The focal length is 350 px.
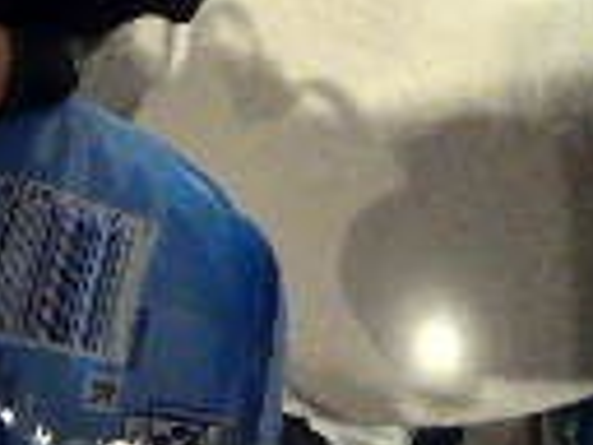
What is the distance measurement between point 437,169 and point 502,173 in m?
0.02

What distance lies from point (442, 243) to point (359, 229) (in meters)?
0.03

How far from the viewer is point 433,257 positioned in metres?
0.11

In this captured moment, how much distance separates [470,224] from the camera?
0.312 ft

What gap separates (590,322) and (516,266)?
0.03m

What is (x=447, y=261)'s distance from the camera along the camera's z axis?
10.4 centimetres

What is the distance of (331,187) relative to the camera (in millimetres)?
115

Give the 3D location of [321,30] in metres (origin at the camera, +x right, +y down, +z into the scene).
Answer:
(0.007, -0.056, 0.094)

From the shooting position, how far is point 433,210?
0.10 m

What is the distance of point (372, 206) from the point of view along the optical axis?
0.361 ft

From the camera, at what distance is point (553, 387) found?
9.7 centimetres

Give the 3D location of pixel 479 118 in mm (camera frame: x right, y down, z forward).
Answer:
(48, -27, 83)

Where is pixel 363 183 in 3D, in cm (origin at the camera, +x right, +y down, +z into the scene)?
(2.1, -1.2, 10.8)

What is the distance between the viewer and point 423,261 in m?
0.11

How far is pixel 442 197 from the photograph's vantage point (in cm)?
9.7
